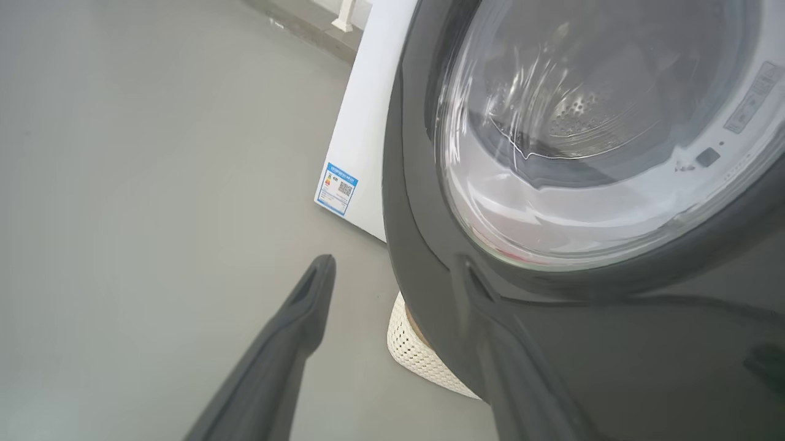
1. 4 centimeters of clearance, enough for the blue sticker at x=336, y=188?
No
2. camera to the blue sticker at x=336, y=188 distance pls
Roughly 25.4 inches
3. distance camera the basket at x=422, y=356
Roughly 18.0 inches
